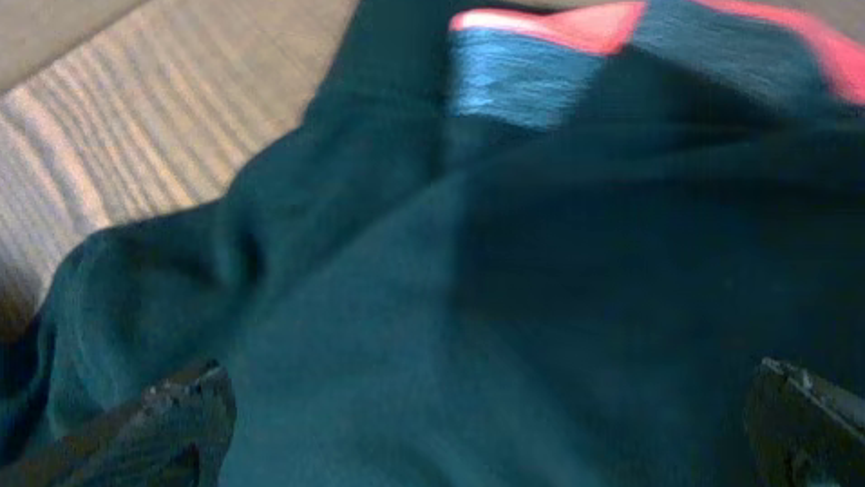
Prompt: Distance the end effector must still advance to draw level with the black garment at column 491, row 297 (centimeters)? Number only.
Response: 9.8

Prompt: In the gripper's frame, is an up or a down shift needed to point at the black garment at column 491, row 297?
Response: down

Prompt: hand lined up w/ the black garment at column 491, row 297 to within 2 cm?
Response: no

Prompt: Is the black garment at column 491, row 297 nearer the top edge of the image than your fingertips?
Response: yes

